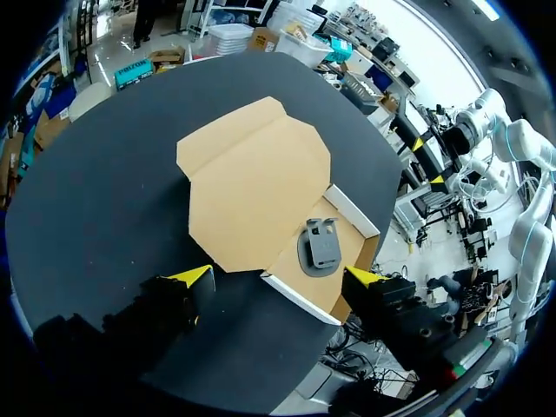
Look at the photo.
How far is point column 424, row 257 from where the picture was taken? Around 1823 mm
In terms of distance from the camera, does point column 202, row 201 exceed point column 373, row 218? No
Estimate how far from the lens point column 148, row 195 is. Around 219 mm
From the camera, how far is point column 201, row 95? Around 324 mm
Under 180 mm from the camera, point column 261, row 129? No
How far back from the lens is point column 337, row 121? Around 481 mm
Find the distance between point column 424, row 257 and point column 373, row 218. Around 2348 mm
